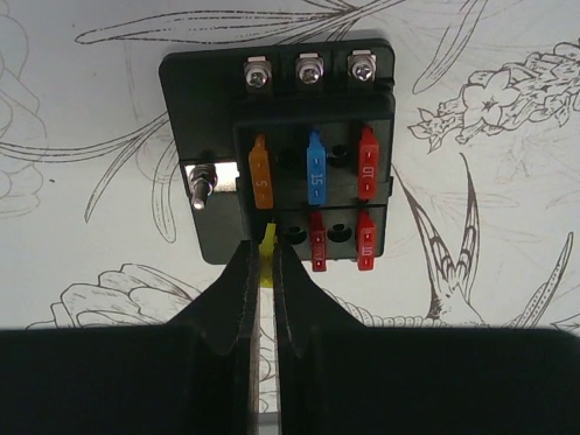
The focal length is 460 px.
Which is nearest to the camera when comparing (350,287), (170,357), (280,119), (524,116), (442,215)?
(170,357)

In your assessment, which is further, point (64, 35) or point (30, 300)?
point (30, 300)

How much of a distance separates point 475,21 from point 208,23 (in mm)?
77

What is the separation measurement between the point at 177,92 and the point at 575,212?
152 millimetres

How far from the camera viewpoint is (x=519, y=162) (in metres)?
0.16

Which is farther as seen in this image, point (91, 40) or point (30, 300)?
point (30, 300)

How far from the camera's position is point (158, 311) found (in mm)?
212

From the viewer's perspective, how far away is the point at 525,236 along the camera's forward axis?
0.18 meters

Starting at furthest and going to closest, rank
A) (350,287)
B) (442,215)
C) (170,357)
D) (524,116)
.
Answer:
(350,287) > (442,215) > (524,116) > (170,357)

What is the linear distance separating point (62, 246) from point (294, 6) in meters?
0.13

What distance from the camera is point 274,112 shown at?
12.8 cm

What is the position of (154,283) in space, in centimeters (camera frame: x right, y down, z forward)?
(-5.9, 2.9, 20.0)

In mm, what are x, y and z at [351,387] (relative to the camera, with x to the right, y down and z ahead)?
(4, 12, 33)

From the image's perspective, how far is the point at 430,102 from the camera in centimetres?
14.6

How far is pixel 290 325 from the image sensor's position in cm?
8.0

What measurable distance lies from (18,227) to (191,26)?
112 millimetres

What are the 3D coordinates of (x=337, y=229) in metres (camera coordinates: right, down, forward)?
(0.016, 0.004, 0.156)

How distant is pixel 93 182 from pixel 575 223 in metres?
0.18

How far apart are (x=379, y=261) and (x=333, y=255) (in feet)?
0.13

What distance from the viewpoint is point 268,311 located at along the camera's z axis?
0.298 ft

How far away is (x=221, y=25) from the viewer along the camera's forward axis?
130 mm

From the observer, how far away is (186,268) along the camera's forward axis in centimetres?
19.4

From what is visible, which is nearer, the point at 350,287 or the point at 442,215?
the point at 442,215
